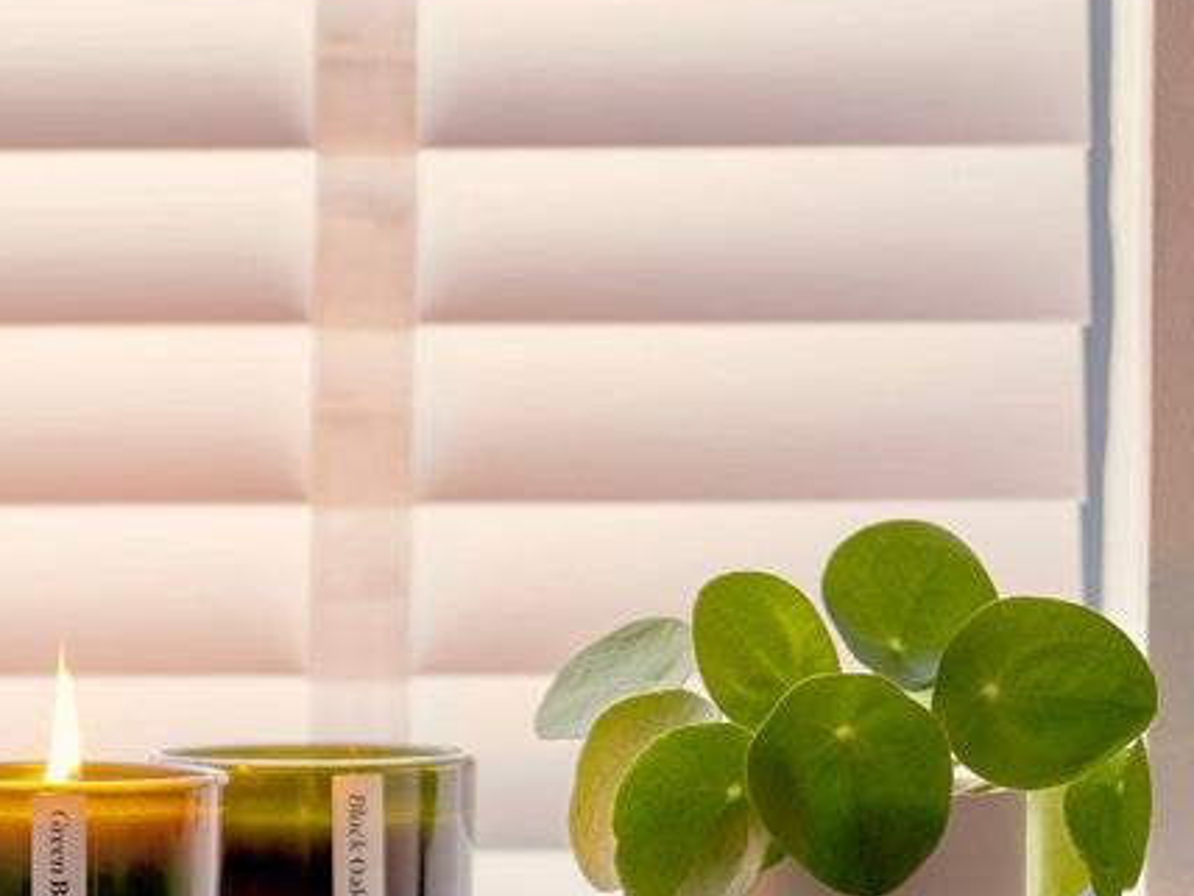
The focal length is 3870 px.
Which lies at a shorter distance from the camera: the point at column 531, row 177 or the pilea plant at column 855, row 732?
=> the pilea plant at column 855, row 732
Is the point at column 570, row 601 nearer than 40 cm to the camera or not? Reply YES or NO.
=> NO
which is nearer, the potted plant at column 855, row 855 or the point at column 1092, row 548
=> the potted plant at column 855, row 855
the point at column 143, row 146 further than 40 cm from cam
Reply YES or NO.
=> YES
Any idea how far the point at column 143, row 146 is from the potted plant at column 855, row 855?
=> 30.3 cm
